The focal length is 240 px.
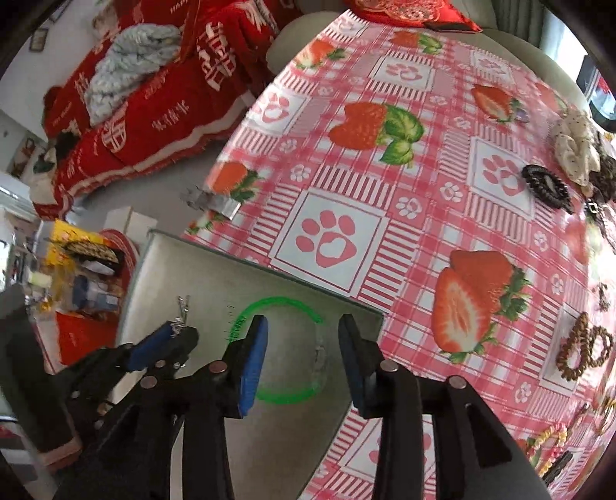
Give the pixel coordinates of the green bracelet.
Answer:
(285, 397)

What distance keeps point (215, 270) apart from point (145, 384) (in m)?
0.132

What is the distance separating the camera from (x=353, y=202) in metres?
0.177

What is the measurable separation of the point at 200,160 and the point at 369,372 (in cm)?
119.3

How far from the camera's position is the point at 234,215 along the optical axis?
0.211m

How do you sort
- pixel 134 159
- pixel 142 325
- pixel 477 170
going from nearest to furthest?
pixel 477 170 < pixel 142 325 < pixel 134 159

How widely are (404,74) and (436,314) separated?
0.893 feet

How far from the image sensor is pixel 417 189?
0.540 ft

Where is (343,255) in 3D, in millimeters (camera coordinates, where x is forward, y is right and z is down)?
(170, 30, -5)

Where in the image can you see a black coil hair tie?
(547, 187)

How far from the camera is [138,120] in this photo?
2.356ft

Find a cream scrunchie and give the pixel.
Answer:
(576, 150)

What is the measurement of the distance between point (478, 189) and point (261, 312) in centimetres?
20.2

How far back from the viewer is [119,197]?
1.190 m

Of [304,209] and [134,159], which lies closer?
[304,209]

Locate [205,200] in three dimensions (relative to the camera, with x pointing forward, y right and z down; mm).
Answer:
(224, -100, -64)

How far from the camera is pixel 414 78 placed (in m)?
0.194

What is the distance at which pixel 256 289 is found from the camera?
0.174m

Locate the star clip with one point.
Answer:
[178, 325]

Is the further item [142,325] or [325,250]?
[142,325]

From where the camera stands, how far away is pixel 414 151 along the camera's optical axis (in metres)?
0.172
